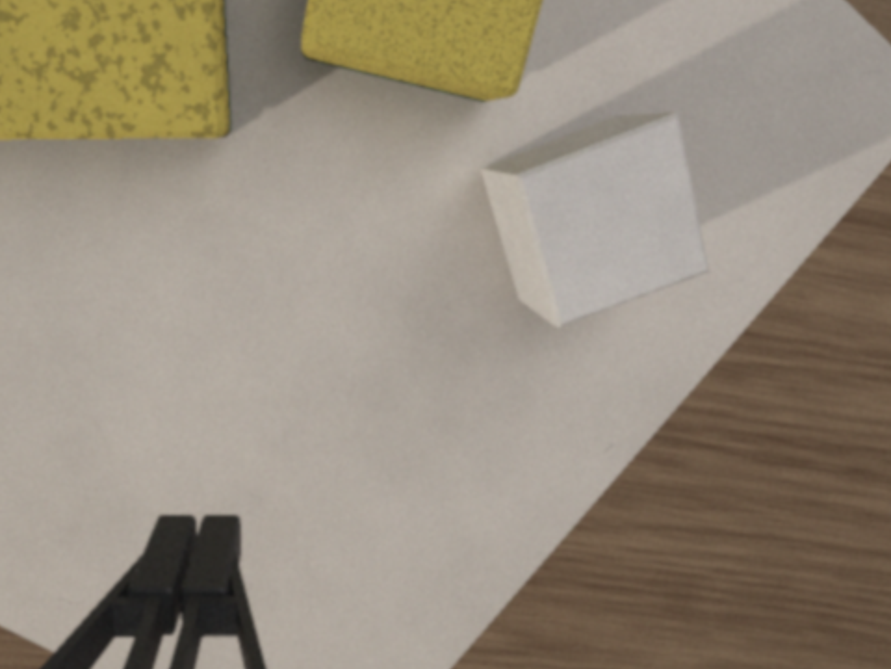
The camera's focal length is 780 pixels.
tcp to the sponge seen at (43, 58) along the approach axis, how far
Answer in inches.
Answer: 4.1 in more.
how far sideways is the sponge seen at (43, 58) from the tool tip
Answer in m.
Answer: From here, 0.052 m left.
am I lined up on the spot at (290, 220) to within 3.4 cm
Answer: No.
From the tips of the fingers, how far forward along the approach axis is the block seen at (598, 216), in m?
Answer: 0.088 m from the fingertips.
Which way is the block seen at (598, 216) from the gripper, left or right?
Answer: Looks like right.
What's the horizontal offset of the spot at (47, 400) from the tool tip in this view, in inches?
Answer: Close to 2.8 in left.
